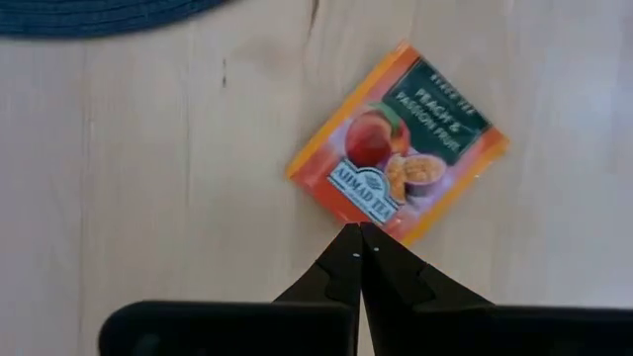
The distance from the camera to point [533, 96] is 150 mm.
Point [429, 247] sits 151 mm from the camera.
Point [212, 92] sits 140 mm from the camera.
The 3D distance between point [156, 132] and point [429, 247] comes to 135 mm.
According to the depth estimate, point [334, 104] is 144 mm from the camera.
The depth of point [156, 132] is 140 mm.
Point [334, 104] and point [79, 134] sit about 112 mm from each other.
